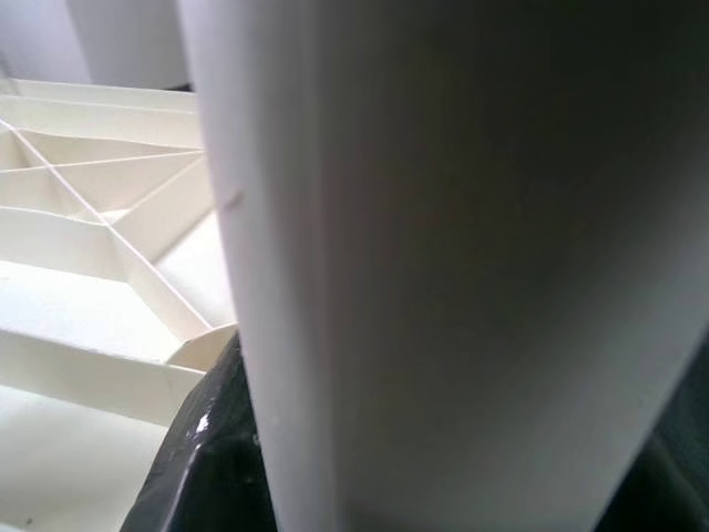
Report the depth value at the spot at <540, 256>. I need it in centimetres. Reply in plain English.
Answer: From the lens, the spot at <540, 256> is about 4.8 centimetres away.
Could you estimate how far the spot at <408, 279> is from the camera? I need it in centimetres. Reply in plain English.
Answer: Looking through the camera, the spot at <408, 279> is about 5.1 centimetres away.
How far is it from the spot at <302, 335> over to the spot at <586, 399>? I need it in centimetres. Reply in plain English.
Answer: The segment joining the spot at <302, 335> and the spot at <586, 399> has a length of 3.8 centimetres.
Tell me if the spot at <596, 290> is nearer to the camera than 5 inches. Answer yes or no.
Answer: yes
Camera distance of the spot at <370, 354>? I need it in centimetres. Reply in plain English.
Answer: From where the picture was taken, the spot at <370, 354> is about 5.5 centimetres away.
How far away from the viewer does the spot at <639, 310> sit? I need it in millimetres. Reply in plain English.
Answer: The camera is separated from the spot at <639, 310> by 53 millimetres.
